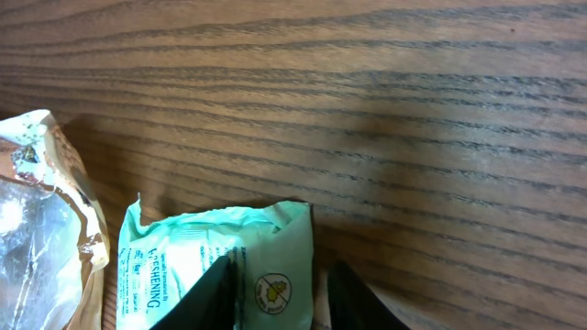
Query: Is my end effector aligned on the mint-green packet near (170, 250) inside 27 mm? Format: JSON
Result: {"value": false}
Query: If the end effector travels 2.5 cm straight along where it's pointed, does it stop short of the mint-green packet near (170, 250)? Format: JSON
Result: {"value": false}
